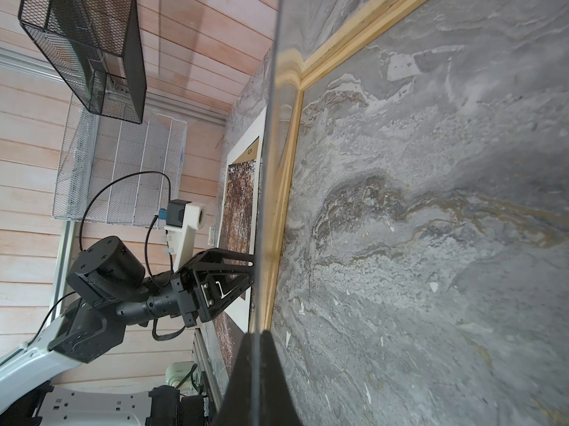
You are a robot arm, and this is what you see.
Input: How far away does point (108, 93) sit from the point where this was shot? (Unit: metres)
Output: 0.581
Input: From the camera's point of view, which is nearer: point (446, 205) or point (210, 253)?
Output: point (446, 205)
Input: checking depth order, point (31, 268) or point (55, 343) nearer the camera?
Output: point (55, 343)
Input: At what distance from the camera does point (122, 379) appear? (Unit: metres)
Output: 0.736
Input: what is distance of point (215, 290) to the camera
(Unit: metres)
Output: 0.295
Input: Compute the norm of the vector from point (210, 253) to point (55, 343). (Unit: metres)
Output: 0.221
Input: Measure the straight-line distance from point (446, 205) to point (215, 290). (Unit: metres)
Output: 0.250
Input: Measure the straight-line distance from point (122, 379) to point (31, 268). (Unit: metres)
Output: 0.437
